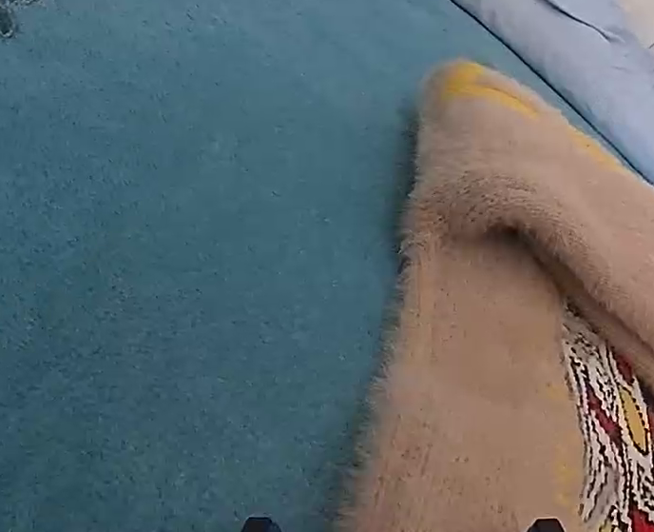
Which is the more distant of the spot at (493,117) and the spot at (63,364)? the spot at (493,117)
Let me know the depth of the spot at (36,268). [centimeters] approximately 13 cm
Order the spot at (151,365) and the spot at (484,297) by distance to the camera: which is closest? the spot at (151,365)
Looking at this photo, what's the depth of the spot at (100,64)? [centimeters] approximately 20 cm
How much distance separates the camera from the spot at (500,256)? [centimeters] approximately 22 cm
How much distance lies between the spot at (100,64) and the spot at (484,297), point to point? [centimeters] approximately 17 cm
